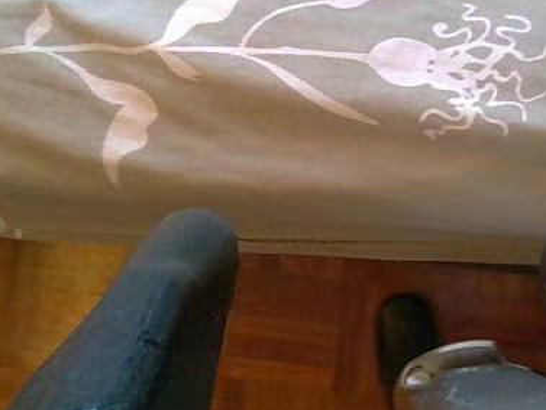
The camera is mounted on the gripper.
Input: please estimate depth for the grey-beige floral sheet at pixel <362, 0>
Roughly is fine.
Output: 9 in
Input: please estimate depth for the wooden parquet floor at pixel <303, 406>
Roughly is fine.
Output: 27 in
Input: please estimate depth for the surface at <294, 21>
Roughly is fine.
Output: 10 in
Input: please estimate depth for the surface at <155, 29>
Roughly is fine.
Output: 10 in
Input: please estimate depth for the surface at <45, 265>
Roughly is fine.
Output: 30 in
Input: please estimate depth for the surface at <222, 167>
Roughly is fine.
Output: 11 in
